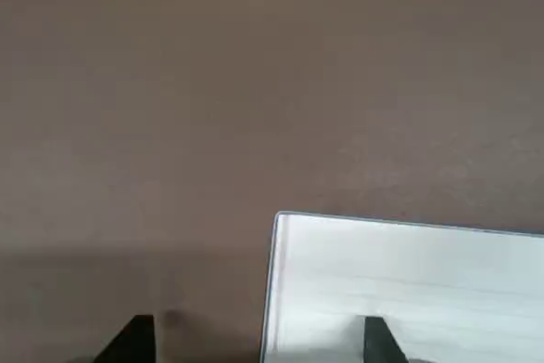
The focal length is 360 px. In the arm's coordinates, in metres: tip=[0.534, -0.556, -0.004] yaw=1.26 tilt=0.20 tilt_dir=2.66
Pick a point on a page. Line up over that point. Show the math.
Page: pixel (427, 274)
Where the gripper would land: (261, 321)
Offset right in the picture ≈ 0.069 m
Offset up in the picture ≈ 0.021 m
Picture right, in the arm's axes = (cos(yaw), sin(yaw)) = (cos(1.26), sin(1.26)) = (0.306, 0.952)
Picture up, in the arm's axes = (-sin(yaw), cos(yaw)) = (-0.952, 0.306)
Move = offset right × picture right + offset up × picture up = 0.069 × (0.306, 0.952) + 0.021 × (-0.952, 0.306) = (0.001, 0.072) m
New position = tip + move = (0.534, -0.556) + (0.001, 0.072) = (0.535, -0.484) m
Length of the move = √(0.001² + 0.072²) = 0.072 m
Already lined up (within 0.02 m)? 0.072 ≥ 0.02, so no
